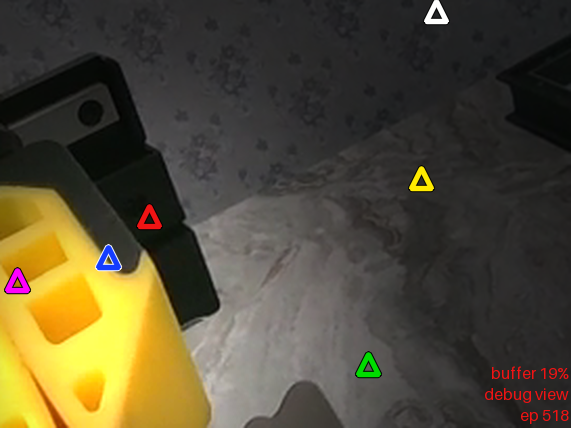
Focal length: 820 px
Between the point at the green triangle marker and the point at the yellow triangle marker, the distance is 0.20 meters.
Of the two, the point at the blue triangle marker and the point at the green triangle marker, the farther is the point at the green triangle marker.
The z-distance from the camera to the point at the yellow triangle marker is 0.68 meters.
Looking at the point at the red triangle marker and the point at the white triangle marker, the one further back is the point at the white triangle marker.
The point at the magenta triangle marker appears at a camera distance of 0.13 meters.
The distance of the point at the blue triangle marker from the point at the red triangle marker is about 0.06 meters.
